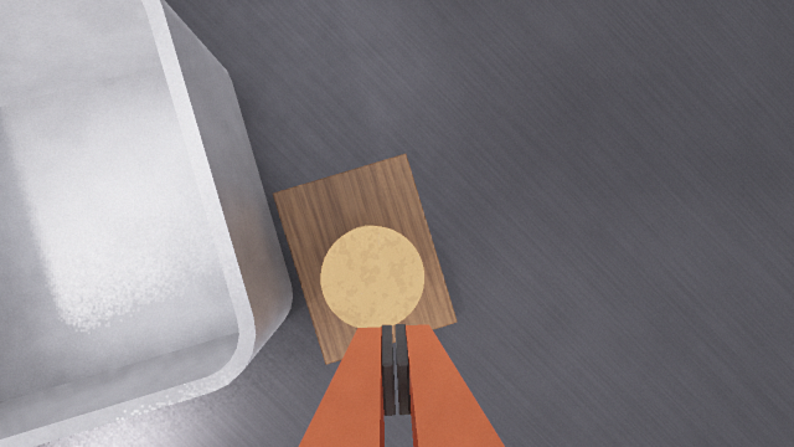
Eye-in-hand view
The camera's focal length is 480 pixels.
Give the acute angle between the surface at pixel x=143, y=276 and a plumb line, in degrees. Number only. 90
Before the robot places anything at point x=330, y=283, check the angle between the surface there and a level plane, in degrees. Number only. 0
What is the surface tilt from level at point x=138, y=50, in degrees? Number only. 90
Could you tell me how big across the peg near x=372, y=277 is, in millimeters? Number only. 29
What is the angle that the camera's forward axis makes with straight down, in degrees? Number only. 4
